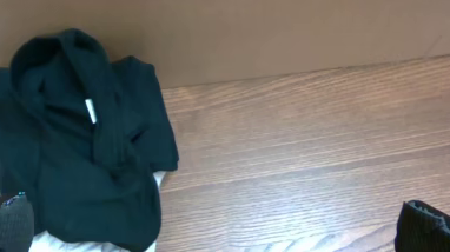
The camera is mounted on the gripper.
1. what's the side-to-side gap from the fingers to the black cloth near (x=80, y=164)
Report lengths in centimeters. Return JSON. Positive means left.
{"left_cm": 14.0}
2. gripper pushed 10 centimetres where it points... still short of the black cloth near (x=80, y=164)? Return JSON.
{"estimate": true}
